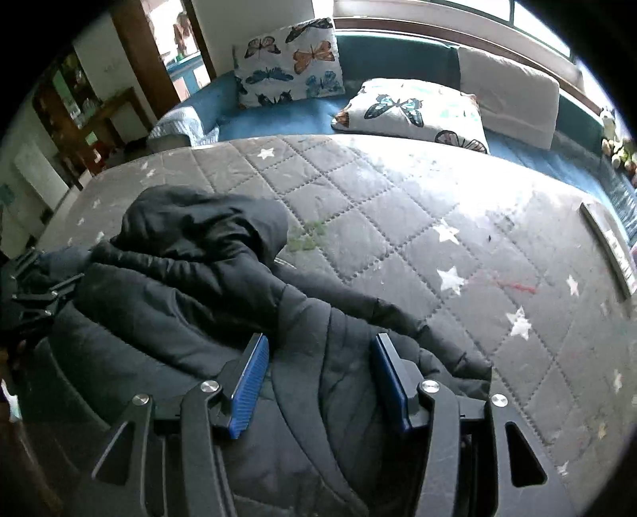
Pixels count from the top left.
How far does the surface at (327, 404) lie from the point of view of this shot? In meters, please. The surface at (327, 404) sits about 0.100 meters away.
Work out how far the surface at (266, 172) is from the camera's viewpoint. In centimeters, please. The surface at (266, 172) sits about 21.1 centimeters away.
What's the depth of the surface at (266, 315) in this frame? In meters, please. The camera is 0.122 meters from the surface at (266, 315).
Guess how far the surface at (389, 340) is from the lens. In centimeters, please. The depth is 10.4 centimeters.
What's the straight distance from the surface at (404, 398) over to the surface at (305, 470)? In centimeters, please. Estimated: 5.4 centimeters.
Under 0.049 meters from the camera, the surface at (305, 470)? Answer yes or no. no
